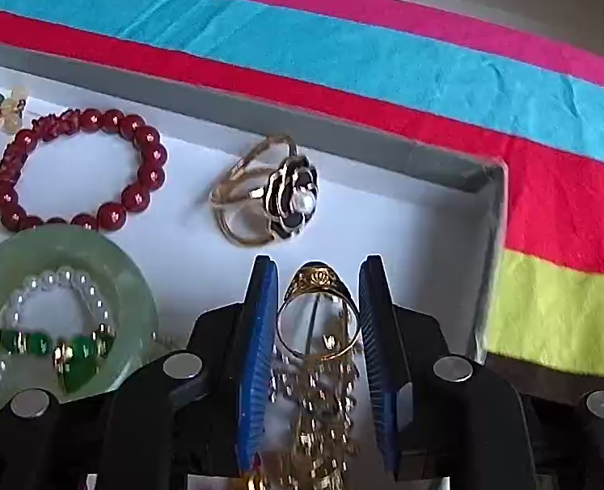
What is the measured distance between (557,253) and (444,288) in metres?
0.054

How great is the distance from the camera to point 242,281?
17.5cm

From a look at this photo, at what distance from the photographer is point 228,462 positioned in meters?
0.070

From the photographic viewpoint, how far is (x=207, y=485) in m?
0.134

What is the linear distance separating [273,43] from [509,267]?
6.92 inches

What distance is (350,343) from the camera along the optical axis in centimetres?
15.0

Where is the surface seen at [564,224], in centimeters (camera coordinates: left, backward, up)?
(-10.8, -18.6, 0.5)

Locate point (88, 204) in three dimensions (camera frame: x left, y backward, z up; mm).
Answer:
(89, -194, 14)

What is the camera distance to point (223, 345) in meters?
0.089

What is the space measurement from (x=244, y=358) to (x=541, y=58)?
254 millimetres

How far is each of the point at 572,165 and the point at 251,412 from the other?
7.61 inches

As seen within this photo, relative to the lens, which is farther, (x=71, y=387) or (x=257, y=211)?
(x=257, y=211)

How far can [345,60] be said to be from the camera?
9.83 inches

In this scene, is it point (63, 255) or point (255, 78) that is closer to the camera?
point (63, 255)

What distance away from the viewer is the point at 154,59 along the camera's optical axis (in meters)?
0.256

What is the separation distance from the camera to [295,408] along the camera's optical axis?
147 millimetres

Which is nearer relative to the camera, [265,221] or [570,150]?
[265,221]

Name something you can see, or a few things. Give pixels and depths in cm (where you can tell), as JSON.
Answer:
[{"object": "striped bed cover", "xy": [558, 119], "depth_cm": 22.1}, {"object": "red bead bracelet", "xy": [81, 172]}, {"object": "gold flower ring", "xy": [271, 191]}, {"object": "green jade bangle", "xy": [57, 312]}]
